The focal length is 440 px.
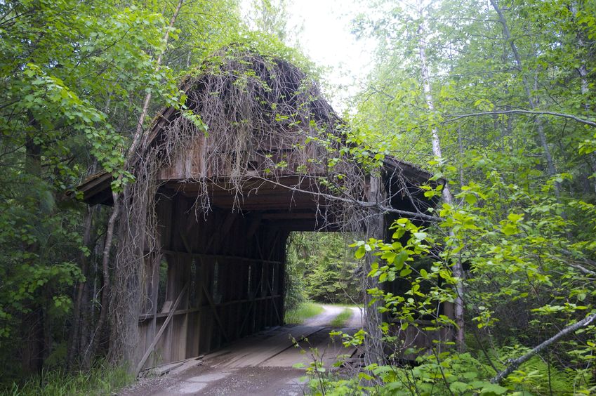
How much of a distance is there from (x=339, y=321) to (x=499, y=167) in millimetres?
11224

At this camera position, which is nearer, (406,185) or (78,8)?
(78,8)

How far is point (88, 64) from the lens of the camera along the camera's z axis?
7312 millimetres

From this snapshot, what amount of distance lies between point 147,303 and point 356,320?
10.8 metres

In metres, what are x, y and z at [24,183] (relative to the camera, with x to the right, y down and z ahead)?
(-4.45, -0.23, 7.12)

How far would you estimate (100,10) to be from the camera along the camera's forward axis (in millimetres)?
7035

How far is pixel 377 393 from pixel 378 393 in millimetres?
54

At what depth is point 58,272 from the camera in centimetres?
727

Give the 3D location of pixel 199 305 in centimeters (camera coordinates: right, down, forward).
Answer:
(-206, 226, 917)

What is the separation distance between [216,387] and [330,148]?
407 cm

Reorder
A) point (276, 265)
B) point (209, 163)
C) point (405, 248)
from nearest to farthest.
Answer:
point (405, 248) → point (209, 163) → point (276, 265)

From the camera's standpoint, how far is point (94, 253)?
382 inches

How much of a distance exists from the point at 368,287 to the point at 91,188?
486 centimetres

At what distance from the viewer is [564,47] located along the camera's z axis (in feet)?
22.6

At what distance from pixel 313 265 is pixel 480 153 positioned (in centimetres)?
1753

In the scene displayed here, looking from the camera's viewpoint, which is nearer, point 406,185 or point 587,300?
point 587,300

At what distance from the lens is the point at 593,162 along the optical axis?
288 inches

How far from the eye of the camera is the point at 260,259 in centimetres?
1241

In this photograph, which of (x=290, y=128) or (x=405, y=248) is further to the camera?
(x=290, y=128)

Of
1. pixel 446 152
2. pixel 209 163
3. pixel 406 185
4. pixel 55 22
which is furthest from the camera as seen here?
pixel 446 152

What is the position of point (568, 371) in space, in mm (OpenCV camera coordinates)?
(3143, 2015, 5070)

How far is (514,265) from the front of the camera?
367cm

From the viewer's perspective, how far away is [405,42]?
10.7 m
